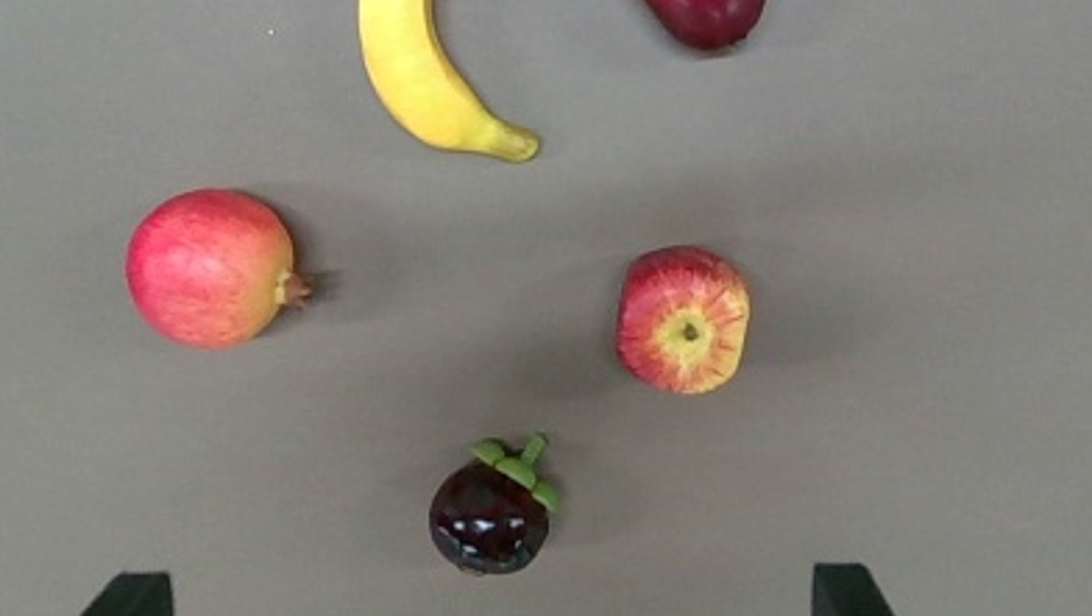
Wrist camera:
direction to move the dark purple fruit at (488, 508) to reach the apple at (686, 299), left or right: right
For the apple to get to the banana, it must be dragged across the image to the left.
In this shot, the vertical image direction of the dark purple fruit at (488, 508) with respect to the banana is down.
